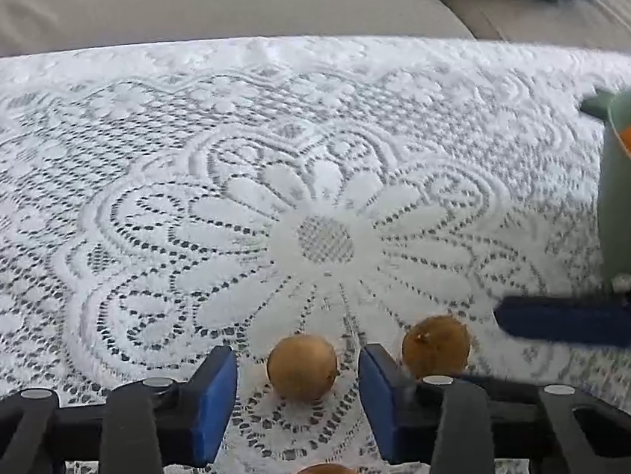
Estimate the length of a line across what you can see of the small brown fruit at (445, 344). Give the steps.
True size ~ 2.7 cm
Endpoints: (402, 350), (470, 342)
Apparent size = sqrt((470 - 402)**2 + (350 - 342)**2) = 68 px
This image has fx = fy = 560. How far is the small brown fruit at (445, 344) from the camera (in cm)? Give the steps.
Distance from the camera = focal length * true size / apparent size = 560 * 2.7 / 68 = 22.2 cm
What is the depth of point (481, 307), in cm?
25.2
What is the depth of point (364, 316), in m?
0.244
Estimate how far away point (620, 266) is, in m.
0.234
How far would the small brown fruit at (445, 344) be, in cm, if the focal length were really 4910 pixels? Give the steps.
Distance from the camera = focal length * true size / apparent size = 4910 * 2.7 / 68 = 195.0 cm
